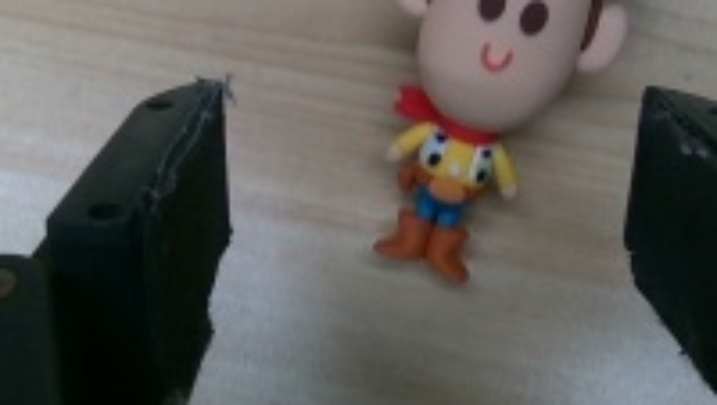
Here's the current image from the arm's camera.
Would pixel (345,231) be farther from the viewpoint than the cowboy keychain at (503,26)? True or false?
true
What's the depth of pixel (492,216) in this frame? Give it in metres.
approximately 0.139 m
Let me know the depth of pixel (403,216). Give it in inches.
approximately 5.3 in
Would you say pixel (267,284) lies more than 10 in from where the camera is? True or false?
false
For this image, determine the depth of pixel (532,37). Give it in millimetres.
approximately 111 mm
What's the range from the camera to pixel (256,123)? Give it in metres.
approximately 0.139 m
